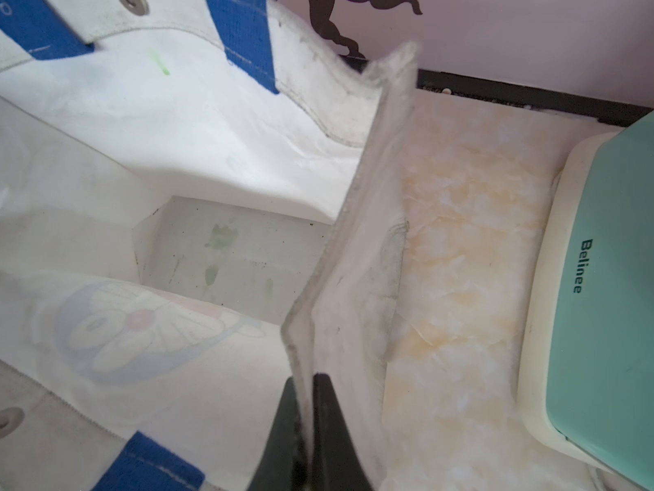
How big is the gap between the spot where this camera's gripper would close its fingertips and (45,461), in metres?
0.120

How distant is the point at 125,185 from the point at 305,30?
0.276 m

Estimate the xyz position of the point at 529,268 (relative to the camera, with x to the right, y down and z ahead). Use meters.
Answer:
(0.209, 0.021, 0.300)

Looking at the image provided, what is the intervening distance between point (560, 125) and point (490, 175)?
0.296 ft

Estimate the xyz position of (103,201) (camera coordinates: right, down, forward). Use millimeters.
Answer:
(-225, -41, 258)

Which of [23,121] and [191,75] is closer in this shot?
[191,75]

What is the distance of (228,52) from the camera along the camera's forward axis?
0.124 metres

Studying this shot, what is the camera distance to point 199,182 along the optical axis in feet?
0.952

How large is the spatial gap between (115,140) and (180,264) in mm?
150

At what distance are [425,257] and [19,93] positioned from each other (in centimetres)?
36.1

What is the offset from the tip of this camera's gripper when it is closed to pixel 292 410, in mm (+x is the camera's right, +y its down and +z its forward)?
(-4, -5, -20)

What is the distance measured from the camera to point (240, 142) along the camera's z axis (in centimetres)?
21.2

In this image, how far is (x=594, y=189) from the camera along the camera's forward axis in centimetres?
25.8

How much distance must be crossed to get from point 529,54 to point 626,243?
239mm

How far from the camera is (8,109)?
173 millimetres

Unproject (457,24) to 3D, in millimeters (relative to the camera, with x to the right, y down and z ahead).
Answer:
(152, -242, 326)

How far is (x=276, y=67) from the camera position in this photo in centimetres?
11.6

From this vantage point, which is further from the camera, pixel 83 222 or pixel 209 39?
pixel 83 222

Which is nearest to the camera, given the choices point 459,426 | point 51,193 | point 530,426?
point 51,193

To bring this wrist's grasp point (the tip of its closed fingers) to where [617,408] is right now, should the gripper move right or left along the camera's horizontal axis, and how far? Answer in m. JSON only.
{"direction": "right", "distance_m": 0.190}

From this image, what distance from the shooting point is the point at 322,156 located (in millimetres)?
159

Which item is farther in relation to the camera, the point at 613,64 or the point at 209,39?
the point at 613,64

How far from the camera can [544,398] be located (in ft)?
0.822

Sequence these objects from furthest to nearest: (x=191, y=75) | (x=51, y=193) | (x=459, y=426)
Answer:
(x=459, y=426) → (x=51, y=193) → (x=191, y=75)

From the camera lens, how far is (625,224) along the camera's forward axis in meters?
0.219

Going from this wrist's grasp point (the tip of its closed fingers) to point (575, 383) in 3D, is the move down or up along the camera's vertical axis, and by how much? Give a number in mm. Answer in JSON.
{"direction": "down", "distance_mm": 49}

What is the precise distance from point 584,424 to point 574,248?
0.130 metres
